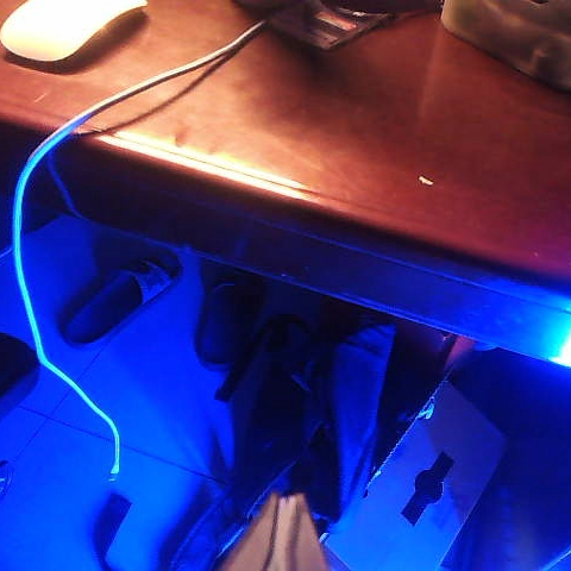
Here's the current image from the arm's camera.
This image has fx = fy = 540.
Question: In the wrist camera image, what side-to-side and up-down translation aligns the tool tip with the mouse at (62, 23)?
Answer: Left: 17.8 cm / up: 5.8 cm

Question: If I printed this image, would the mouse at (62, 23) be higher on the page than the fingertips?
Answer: Yes

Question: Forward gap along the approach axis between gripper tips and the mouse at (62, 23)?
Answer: 33.3 cm

